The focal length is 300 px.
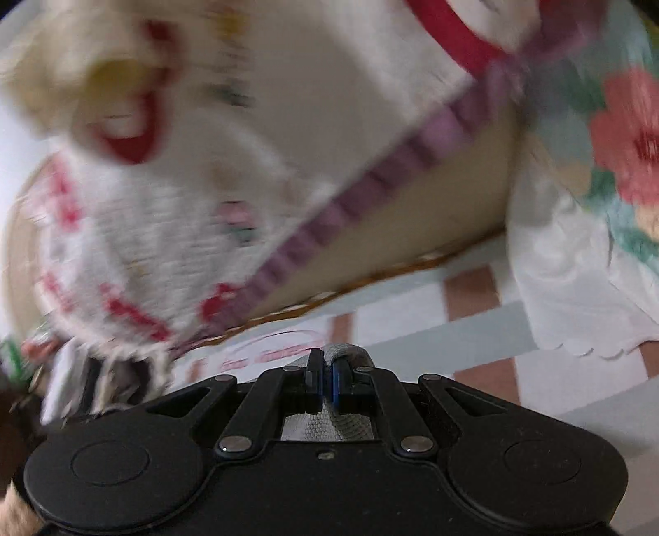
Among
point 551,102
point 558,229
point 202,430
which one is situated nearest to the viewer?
point 202,430

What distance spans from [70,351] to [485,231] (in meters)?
0.94

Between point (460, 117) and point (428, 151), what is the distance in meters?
0.05

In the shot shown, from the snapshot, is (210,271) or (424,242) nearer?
(424,242)

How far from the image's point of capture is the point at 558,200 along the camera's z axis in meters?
0.27

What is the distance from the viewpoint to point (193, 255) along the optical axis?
19.66 inches

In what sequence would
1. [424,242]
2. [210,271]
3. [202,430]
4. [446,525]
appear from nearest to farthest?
[446,525] < [202,430] < [424,242] < [210,271]

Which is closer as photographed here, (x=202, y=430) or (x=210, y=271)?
(x=202, y=430)

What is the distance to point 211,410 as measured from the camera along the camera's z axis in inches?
2.77

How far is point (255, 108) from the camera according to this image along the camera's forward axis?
0.29 m

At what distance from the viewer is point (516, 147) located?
0.27 metres

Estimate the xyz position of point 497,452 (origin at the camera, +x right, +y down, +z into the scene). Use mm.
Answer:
(36, 35, 49)

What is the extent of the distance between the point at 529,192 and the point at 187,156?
432 millimetres

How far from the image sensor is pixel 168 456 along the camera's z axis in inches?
1.89

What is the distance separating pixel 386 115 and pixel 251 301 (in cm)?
41.9

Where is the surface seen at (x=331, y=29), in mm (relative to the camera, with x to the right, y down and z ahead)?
(6, -236, 210)

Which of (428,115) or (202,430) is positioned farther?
(428,115)

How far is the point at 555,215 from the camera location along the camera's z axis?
0.910 feet

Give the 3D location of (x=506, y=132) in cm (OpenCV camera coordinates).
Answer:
(20.0, -16.6, 26.2)

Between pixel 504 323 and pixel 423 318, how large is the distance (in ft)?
0.35

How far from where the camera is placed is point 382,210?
0.38 metres

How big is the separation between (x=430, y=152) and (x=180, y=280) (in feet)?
1.66

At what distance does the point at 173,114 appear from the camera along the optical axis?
306 mm
